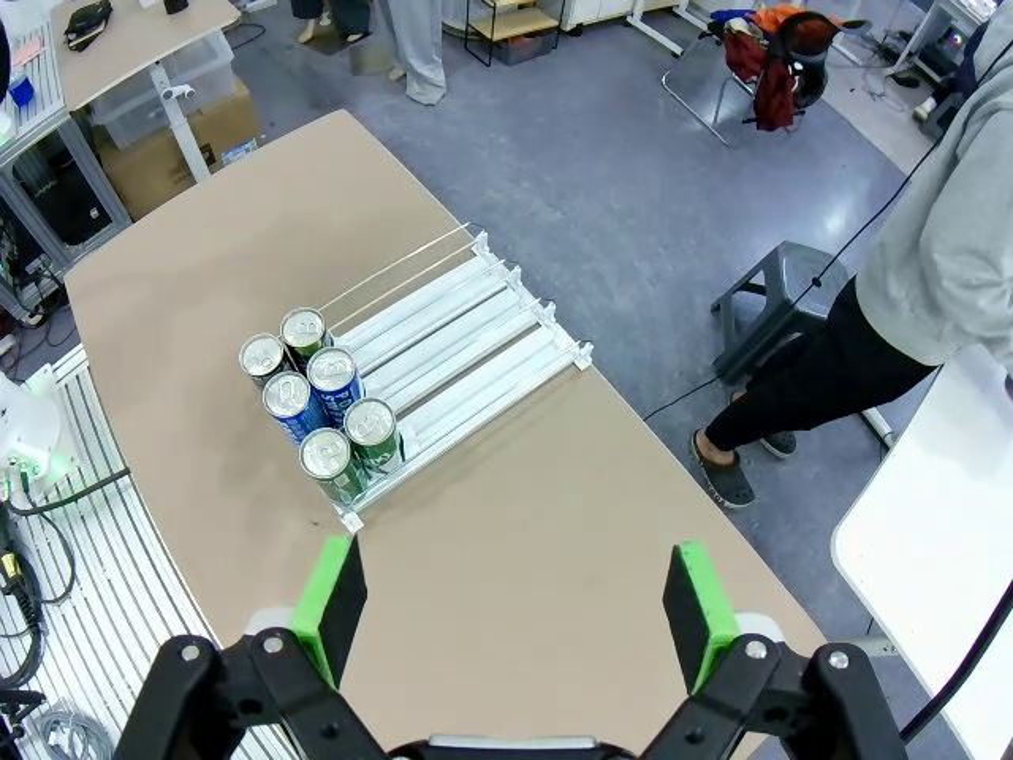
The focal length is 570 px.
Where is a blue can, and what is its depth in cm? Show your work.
Pixel: (333, 371)
Opposite edges: (318, 395), (357, 373)
Size in the image = √((357 - 318)² + (395 - 373)²) = 45 px
Physical size ≈ 4.6 cm
Distance from the camera = focal length · physical size / size in the image = 570 · 4.6 / 45 = 58.3 cm
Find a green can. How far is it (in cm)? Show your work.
Pixel: (371, 426)
Opposite edges: (351, 444), (396, 429)
Size in the image = √((396 - 351)² + (444 - 429)²) = 47 px
Physical size ≈ 4.7 cm
Distance from the camera = focal length · physical size / size in the image = 570 · 4.7 / 47 = 57.0 cm
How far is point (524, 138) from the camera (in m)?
2.130
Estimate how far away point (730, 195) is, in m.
2.143
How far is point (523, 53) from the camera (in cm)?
229.2
